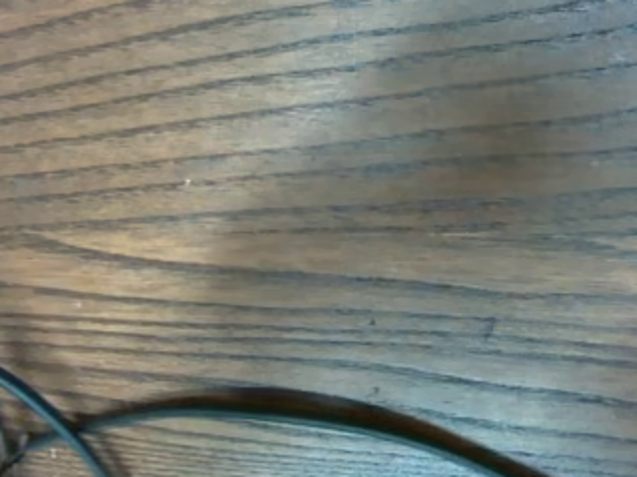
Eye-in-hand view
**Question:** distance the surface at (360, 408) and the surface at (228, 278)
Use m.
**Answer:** 0.046 meters.

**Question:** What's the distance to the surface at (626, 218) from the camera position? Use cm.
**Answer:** 13.6 centimeters.

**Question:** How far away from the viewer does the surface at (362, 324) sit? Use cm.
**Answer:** 15.6 centimeters.

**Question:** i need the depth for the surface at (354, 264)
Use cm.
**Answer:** 15.3 centimeters.

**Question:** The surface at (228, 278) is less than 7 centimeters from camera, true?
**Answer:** No.

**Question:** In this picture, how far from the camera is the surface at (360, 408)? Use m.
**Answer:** 0.160 meters.

